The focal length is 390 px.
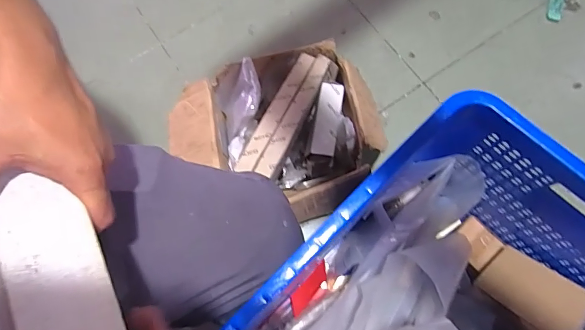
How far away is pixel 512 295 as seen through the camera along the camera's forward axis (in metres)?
0.569

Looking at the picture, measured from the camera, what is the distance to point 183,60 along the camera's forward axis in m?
0.858

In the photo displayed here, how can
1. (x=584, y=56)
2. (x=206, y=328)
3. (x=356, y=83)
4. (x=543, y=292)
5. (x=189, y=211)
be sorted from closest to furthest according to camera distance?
(x=189, y=211) → (x=206, y=328) → (x=543, y=292) → (x=356, y=83) → (x=584, y=56)

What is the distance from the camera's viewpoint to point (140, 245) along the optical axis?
0.388m

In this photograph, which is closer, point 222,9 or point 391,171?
point 391,171

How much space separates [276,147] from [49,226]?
0.356 m

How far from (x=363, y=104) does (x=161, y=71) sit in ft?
1.523

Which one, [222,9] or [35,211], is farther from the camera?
[222,9]

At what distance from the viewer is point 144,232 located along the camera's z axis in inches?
15.30

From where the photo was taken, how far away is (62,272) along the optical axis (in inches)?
10.33

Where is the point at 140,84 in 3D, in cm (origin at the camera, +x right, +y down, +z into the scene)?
(-33.4, -17.8, 85.6)

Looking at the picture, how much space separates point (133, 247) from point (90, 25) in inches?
27.26

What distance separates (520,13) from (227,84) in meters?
0.659

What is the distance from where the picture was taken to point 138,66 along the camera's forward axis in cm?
85.6

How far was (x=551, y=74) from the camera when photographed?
2.674 ft

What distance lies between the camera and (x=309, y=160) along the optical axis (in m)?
0.682

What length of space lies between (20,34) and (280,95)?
0.415 meters

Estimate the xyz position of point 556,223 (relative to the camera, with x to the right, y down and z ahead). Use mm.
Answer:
(350, 77, 515)

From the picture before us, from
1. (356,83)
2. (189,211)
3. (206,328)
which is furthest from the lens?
(356,83)

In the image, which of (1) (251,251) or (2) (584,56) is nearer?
(1) (251,251)

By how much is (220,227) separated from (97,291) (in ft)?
0.530

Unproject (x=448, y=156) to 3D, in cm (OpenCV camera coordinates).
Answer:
(21.6, -1.2, 53.9)

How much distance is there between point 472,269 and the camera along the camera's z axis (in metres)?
0.622
